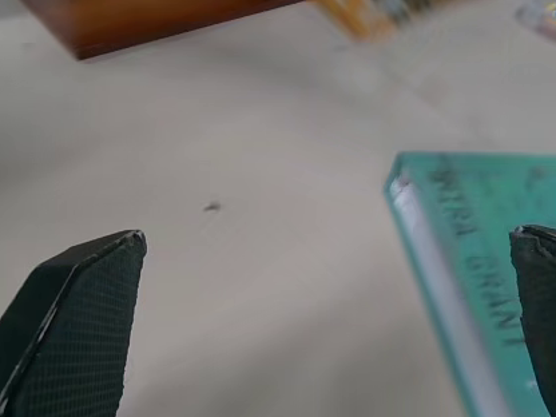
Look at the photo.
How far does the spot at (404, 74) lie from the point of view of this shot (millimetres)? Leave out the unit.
423

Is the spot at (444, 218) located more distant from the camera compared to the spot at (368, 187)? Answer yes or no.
no

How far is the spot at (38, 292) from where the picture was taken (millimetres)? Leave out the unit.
71

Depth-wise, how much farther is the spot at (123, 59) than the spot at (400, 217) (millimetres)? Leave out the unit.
60

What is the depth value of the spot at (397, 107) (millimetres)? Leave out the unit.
390

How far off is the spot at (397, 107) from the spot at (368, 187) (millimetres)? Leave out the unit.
92

